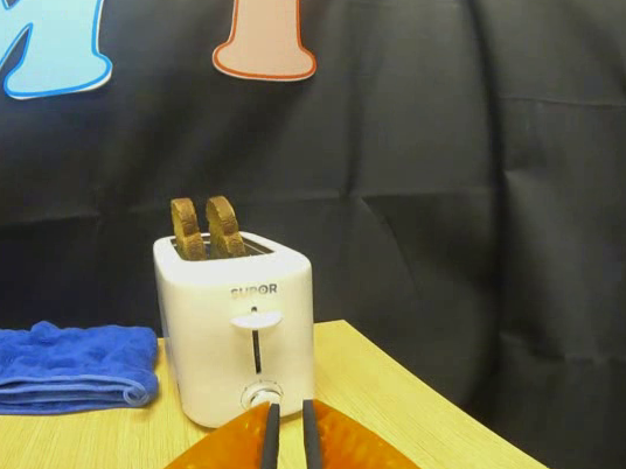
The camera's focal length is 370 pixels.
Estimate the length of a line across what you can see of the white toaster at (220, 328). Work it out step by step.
Actual size: about 12.0 cm
Edges: (163, 335), (312, 318)
Size in the image = sqrt((312 - 163)^2 + (335 - 318)^2) = 150 px
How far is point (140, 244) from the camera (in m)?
0.462
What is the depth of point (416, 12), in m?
0.476
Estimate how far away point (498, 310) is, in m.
0.454
